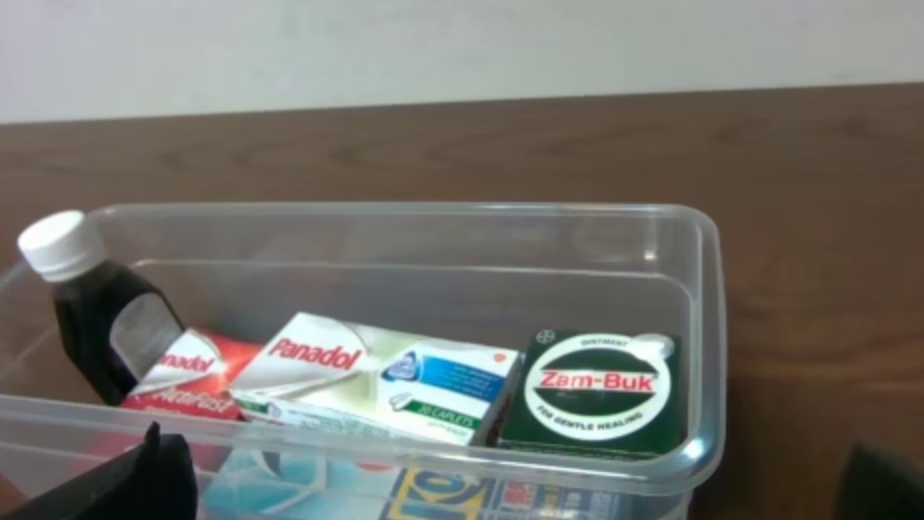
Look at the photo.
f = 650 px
Aligning the TCP with the dark green Zam-Buk box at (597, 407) requires a shift to the right.
The side-to-side move that centers the gripper on the dark bottle is 19.4 cm to the left.
Moving straight along its axis, the tool tip reaches the level of the dark bottle after 19.8 cm.
